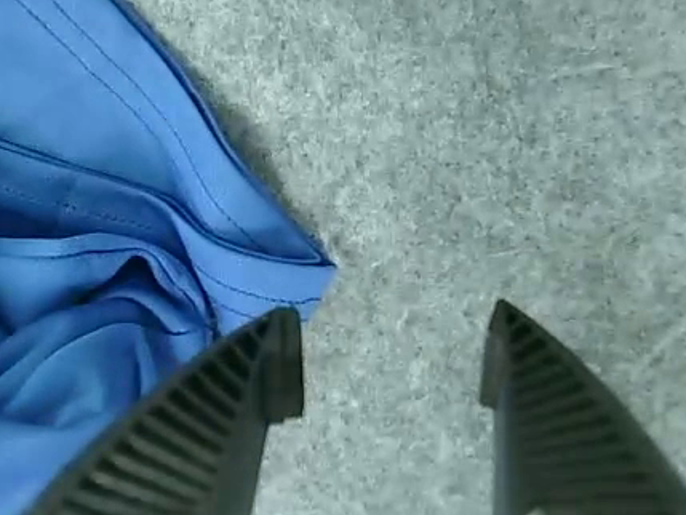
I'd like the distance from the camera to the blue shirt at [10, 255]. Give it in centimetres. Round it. Approximately 18 centimetres
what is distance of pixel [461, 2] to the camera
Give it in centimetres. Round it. Approximately 20 centimetres
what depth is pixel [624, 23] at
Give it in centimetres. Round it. Approximately 20 centimetres
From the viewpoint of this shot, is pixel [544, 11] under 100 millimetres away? No
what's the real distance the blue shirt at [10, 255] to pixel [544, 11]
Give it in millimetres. Approximately 154 millimetres
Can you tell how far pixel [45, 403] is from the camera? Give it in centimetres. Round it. Approximately 17 centimetres
